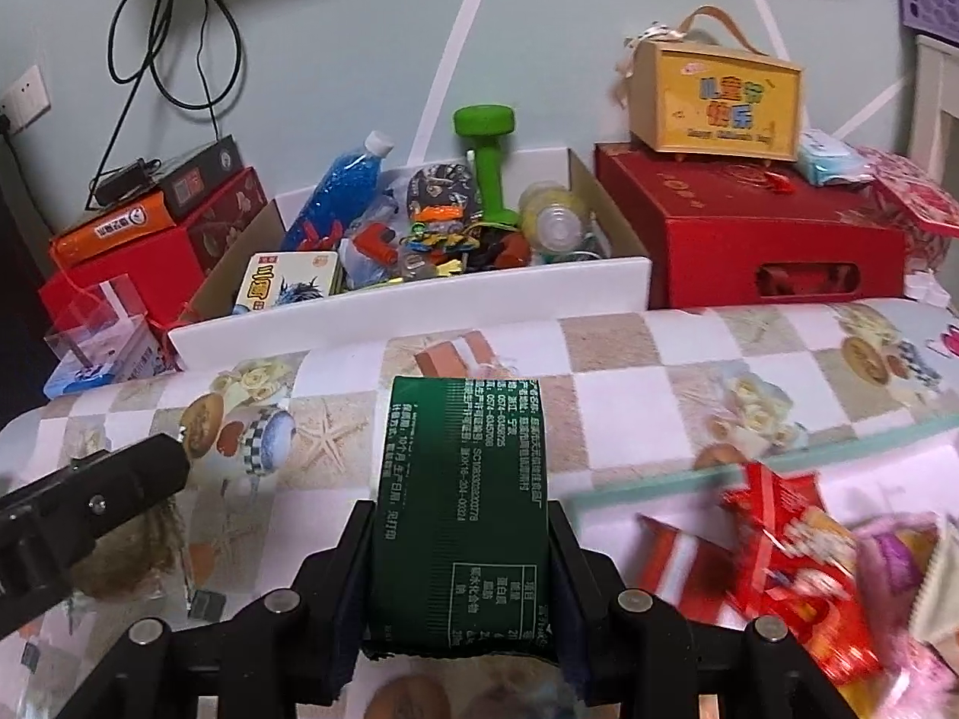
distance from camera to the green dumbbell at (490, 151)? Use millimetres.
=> 507 mm, roughly.
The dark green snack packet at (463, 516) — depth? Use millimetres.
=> I'd say 105 mm.
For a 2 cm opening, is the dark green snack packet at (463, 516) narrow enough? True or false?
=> False
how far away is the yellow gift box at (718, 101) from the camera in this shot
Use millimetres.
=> 389 mm, roughly.
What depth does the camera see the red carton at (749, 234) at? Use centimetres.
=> It's roughly 34.4 cm from the lens.
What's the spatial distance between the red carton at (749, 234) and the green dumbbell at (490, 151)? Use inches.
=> Around 12.2 in, point to point.
